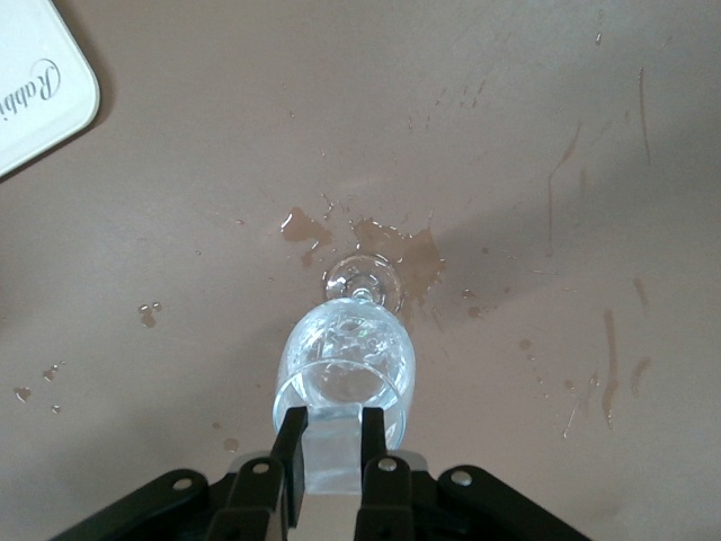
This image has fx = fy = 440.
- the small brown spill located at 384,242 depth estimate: 38.1 cm
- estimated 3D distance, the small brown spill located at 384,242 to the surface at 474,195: 8.6 cm
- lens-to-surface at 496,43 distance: 33.5 cm
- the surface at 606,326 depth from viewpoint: 38.8 cm
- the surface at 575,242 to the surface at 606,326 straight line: 8.4 cm
